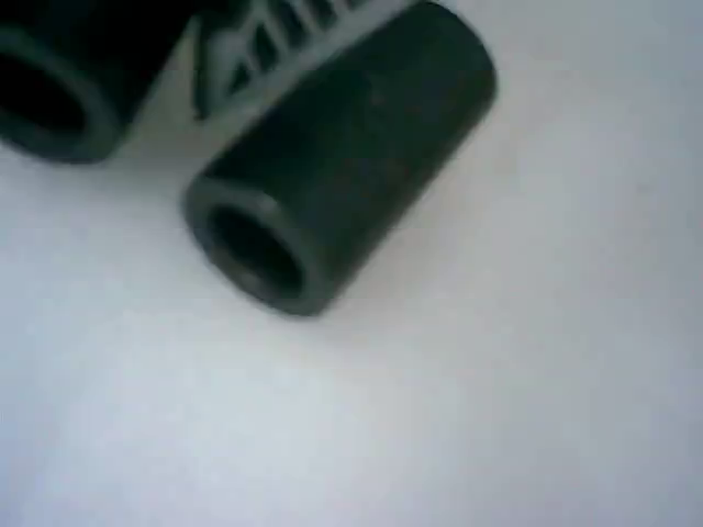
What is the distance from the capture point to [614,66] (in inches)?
3.73

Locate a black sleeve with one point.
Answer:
(341, 154)

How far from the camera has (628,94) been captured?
9.6cm
